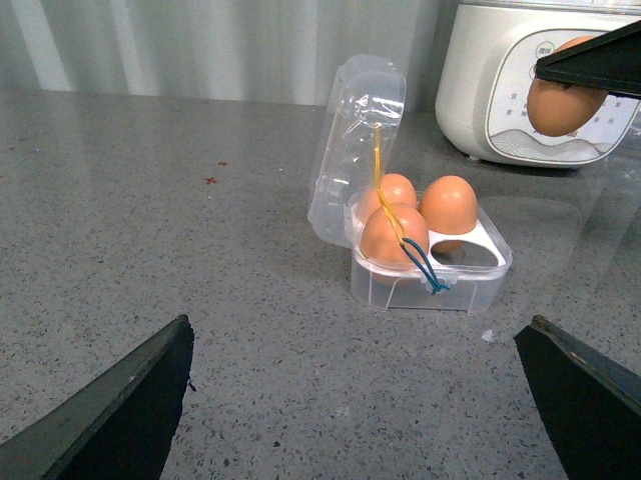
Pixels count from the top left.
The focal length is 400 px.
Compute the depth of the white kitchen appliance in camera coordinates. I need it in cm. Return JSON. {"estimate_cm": 40.8}
